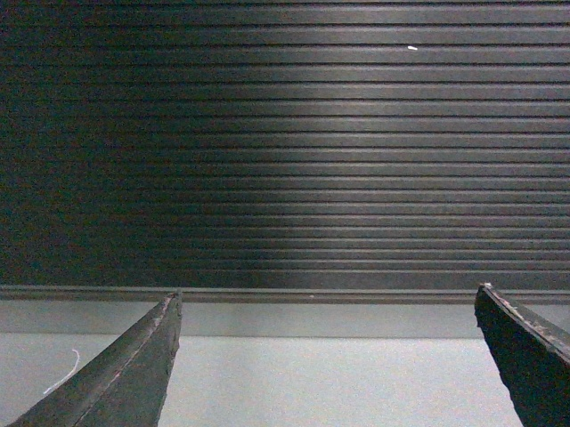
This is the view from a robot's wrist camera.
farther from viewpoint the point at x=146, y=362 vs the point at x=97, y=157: point at x=97, y=157
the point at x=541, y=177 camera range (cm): 53
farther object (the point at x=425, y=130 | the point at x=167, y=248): point at x=167, y=248
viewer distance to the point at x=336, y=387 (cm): 67
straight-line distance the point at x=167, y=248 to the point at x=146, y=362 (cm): 55
